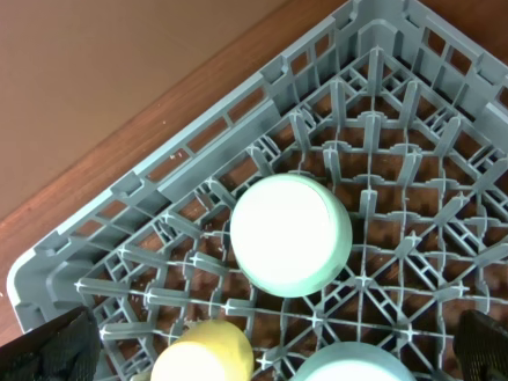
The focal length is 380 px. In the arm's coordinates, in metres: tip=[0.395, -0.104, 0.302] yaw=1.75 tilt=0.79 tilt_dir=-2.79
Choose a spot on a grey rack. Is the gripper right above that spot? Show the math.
Grey rack: pixel (381, 118)
Spot straight below the gripper: (329, 327)
Error right in the picture ≈ 0.066 m
Error up in the picture ≈ 0.212 m
Picture right, in the arm's axes = (cos(yaw), sin(yaw)) = (cos(1.75), sin(1.75)) = (-0.178, 0.984)
Picture up, in the arm's axes = (-sin(yaw), cos(yaw)) = (-0.984, -0.178)
Move = error right × picture right + error up × picture up = 0.066 × (-0.178, 0.984) + 0.212 × (-0.984, -0.178) = (-0.220, 0.027) m
Goal = tip + move = (0.395, -0.104) + (-0.220, 0.027) = (0.175, -0.077) m
Distance to move = √((-0.220)² + 0.027²) = 0.222 m
Lined up (within 0.02 m)? 0.222 ≥ 0.02, so no
